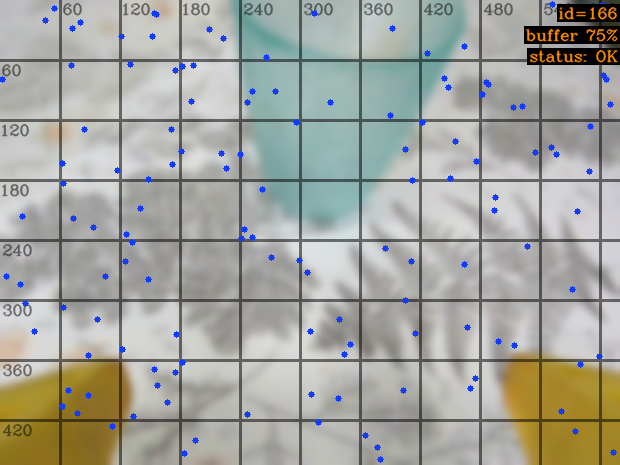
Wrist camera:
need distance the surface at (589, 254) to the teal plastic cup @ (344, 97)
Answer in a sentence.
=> The segment joining the surface at (589, 254) and the teal plastic cup @ (344, 97) has a length of 172 millimetres.
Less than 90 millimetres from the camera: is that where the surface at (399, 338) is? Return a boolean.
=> False
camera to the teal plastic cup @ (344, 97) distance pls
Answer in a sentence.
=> The distance from the camera to the teal plastic cup @ (344, 97) is 113 millimetres.
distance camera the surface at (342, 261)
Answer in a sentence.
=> By my estimate, the surface at (342, 261) is 181 millimetres from the camera.
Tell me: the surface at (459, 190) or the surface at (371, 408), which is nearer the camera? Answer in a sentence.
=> Of the surface at (459, 190) and the surface at (371, 408), the camera is closer to the surface at (371, 408).
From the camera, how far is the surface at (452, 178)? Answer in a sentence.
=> From where the picture was taken, the surface at (452, 178) is about 218 millimetres away.
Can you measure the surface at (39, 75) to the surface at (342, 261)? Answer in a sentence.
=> The actual distance between the surface at (39, 75) and the surface at (342, 261) is close to 214 millimetres.
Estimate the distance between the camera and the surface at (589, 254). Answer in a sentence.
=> Seen from the camera, the surface at (589, 254) lies at a depth of 200 millimetres.
